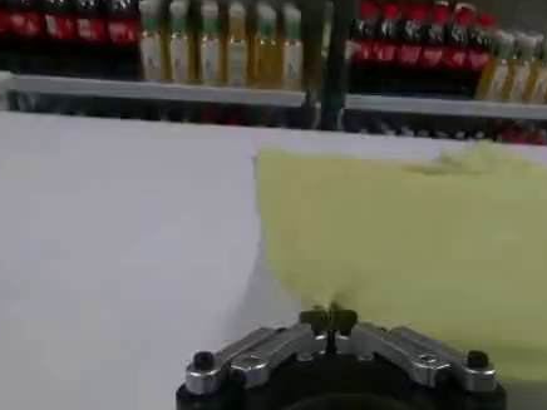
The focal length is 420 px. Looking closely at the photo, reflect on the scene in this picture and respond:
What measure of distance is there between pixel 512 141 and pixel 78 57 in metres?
1.283

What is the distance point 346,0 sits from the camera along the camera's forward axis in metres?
0.947

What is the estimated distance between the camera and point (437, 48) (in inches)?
44.32

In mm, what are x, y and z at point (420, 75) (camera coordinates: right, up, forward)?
(422, 369, 1162)

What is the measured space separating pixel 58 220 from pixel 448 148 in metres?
0.553

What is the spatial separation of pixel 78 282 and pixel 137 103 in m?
1.092

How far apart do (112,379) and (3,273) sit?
0.143m

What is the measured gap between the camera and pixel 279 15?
1.102 m

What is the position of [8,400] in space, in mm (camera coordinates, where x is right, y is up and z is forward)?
(-147, -109, 237)

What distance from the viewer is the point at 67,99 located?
1275mm

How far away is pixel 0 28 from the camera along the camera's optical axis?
1012 millimetres

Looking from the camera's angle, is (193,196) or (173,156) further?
(173,156)

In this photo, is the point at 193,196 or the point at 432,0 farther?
the point at 432,0

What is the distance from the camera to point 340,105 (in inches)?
42.08

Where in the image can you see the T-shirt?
(489,255)

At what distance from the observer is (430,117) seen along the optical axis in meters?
1.390

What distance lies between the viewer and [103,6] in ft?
3.349

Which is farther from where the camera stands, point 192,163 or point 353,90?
point 353,90
